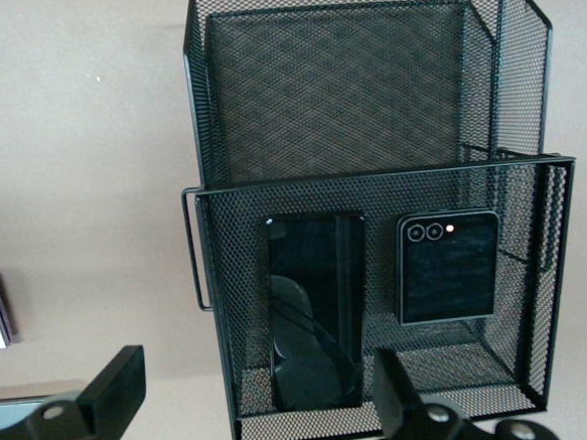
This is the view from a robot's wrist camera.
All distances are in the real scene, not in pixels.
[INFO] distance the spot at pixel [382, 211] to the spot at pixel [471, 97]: 179 mm.
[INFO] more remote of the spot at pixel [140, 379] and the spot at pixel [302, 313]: The spot at pixel [302, 313].
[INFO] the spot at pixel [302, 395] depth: 301 mm.
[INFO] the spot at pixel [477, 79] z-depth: 353 mm.
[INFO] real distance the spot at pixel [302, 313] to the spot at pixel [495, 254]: 144 mm.
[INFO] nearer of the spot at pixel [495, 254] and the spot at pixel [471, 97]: The spot at pixel [495, 254].
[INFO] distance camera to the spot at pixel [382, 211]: 277 mm.
